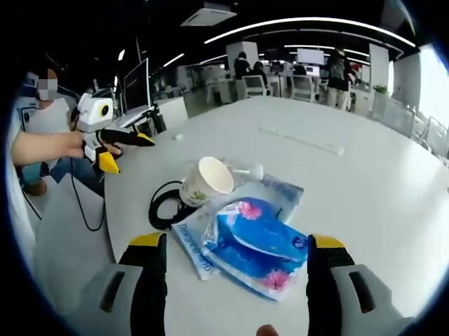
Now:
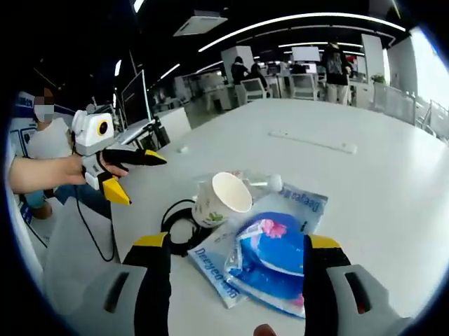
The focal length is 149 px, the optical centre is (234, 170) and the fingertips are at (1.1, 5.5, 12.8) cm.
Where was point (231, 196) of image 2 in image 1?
[215, 178]
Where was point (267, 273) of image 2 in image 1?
[239, 249]
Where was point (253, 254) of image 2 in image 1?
[228, 230]
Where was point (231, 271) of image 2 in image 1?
[207, 244]
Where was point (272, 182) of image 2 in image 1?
[254, 171]
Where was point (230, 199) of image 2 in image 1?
[213, 181]
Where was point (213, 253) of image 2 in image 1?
[194, 229]
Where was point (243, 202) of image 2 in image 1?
[225, 184]
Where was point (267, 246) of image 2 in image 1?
[242, 226]
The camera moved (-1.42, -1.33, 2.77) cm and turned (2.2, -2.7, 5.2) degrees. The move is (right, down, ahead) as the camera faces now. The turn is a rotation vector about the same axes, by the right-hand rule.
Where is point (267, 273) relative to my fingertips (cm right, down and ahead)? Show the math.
Same point in image 1: (239, 249)
Lens distortion: too large to triangulate
Depth ≈ 14.3 cm
Right of the camera ≈ 4.0 cm
Down from the camera ≈ 12.3 cm
From the fingertips = (right, down, depth) - fingertips = (4.0, 12.3, 14.3) - (1.1, 5.5, 12.8) = (2.9, 6.8, 1.5) cm
Between the fingers? no
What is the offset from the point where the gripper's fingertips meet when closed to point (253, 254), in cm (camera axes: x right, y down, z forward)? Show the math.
Same point in image 1: (228, 230)
Lens distortion: too large to triangulate
Depth ≈ 15.2 cm
Right of the camera ≈ 2.3 cm
Down from the camera ≈ 9.7 cm
From the fingertips = (right, down, depth) - fingertips = (2.3, 9.7, 15.2) - (1.1, 5.5, 12.8) = (1.2, 4.2, 2.4) cm
Between the fingers? no
